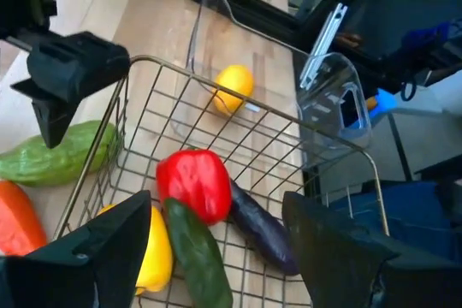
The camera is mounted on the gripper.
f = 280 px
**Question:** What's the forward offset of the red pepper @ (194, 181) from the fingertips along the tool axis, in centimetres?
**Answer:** 14.7 centimetres forward.

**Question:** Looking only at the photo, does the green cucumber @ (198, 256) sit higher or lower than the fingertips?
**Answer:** The green cucumber @ (198, 256) is lower in the photo.

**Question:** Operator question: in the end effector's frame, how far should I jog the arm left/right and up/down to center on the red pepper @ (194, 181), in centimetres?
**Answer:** You'd move 0.9 centimetres left and 5.9 centimetres down.

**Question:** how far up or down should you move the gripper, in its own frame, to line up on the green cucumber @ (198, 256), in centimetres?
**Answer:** It's 10.4 centimetres down in the gripper's frame.

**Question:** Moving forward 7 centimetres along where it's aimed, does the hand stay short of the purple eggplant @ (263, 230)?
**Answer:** yes

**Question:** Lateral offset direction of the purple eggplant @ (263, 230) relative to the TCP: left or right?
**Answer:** Right, that's it.

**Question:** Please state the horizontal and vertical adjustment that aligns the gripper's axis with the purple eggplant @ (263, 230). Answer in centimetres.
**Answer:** Go 7.3 centimetres right and 13.6 centimetres down.

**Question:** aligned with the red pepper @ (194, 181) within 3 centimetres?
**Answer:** no

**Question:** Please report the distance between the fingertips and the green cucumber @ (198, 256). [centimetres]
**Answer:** 14.0 centimetres in a straight line.

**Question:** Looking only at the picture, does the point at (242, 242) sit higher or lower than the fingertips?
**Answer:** The point at (242, 242) is lower in the picture.

